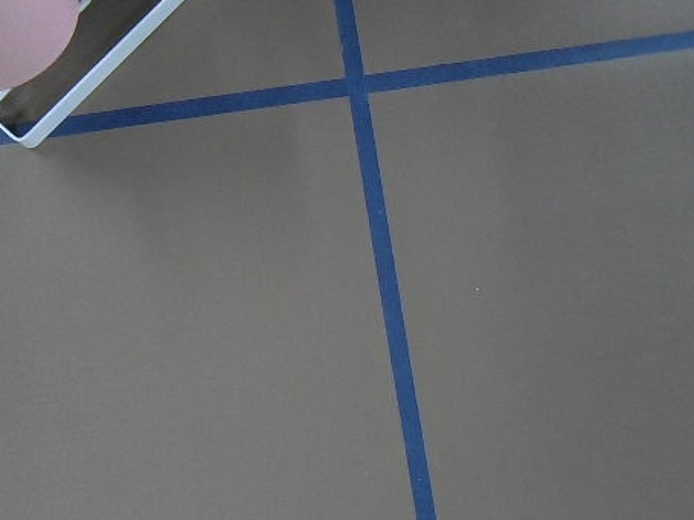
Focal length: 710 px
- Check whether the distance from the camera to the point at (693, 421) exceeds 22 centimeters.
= yes
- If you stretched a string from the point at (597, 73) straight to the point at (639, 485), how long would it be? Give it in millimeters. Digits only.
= 217
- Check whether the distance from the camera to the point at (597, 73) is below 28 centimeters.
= no
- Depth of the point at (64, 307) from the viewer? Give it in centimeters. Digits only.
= 35.9
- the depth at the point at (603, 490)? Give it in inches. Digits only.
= 14.1
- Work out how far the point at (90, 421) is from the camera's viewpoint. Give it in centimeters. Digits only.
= 35.3
